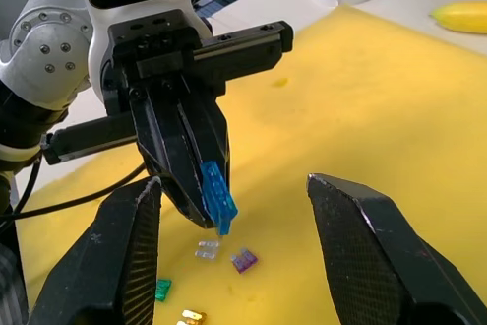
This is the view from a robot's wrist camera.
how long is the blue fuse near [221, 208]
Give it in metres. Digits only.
0.020
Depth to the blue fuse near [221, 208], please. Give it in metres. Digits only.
0.103
